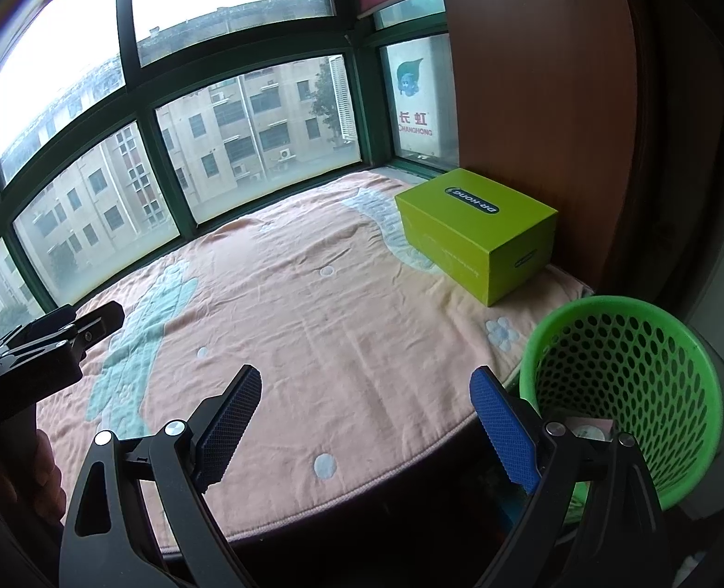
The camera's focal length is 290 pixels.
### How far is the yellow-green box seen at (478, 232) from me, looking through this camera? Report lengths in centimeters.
~30.9 cm

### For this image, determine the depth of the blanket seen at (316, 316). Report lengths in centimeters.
~38.5 cm

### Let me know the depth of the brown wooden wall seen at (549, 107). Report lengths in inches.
~9.8 in

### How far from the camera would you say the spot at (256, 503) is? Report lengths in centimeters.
~20.2 cm

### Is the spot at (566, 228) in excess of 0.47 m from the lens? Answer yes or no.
no

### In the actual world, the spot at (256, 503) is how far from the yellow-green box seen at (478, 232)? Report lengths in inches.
~14.7 in

